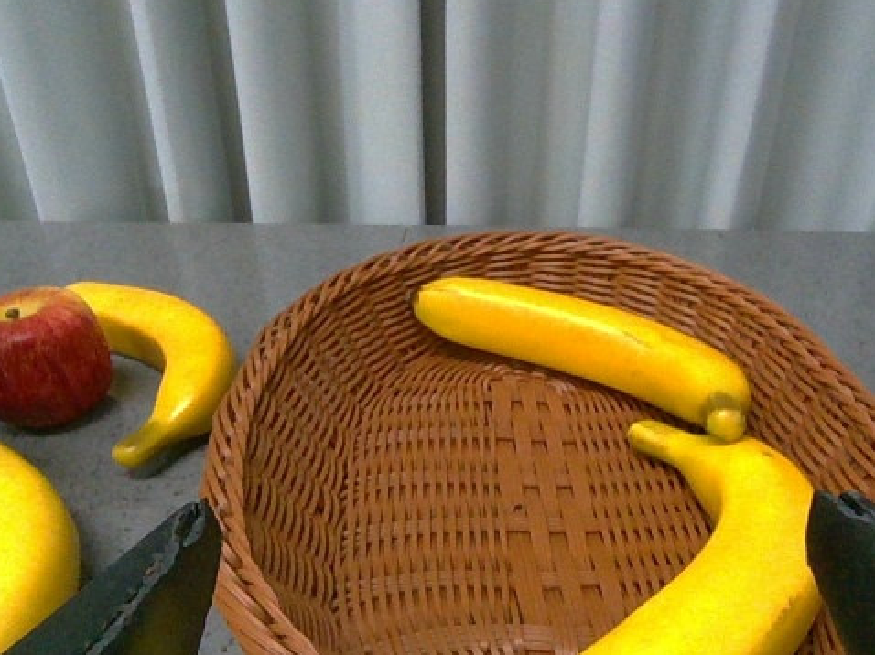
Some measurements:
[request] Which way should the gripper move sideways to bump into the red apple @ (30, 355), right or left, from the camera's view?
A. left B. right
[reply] A
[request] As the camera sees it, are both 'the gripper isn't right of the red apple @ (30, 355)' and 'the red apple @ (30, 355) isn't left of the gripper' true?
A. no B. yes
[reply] A
